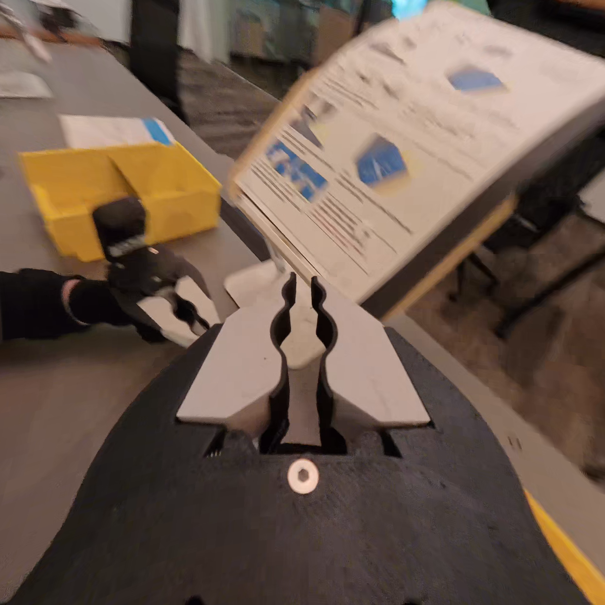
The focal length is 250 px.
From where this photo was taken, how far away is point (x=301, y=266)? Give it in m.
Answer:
Somewhere near 0.309 m.
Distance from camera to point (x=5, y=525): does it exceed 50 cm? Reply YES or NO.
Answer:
NO
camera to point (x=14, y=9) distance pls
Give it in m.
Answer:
1.241 m from the camera.
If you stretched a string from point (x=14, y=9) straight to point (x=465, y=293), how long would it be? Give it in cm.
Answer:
They're about 291.7 cm apart.
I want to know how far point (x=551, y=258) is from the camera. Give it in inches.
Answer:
90.5 in, roughly.
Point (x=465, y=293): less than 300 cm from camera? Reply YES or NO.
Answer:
YES
